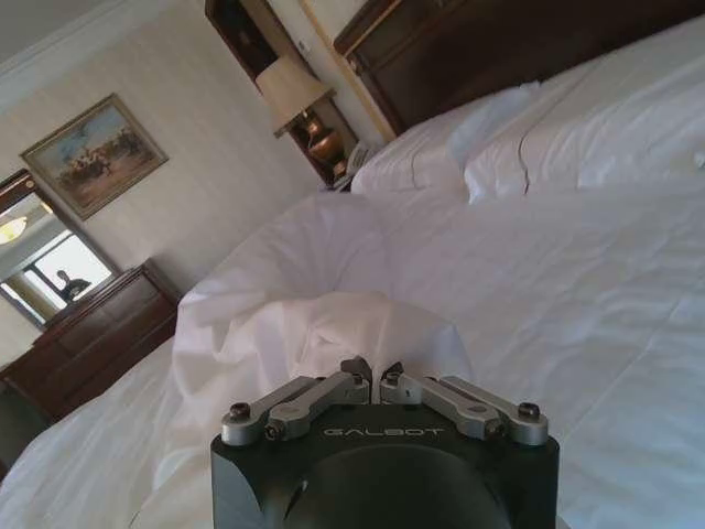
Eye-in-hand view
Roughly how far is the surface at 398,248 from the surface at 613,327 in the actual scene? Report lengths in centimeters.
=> 63.8 centimeters
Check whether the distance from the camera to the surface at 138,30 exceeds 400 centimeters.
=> no
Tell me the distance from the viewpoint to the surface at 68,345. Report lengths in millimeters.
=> 2895 millimeters
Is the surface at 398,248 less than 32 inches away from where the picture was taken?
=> no
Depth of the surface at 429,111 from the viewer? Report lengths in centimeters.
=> 182.3 centimeters
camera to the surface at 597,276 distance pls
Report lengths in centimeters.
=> 57.8 centimeters
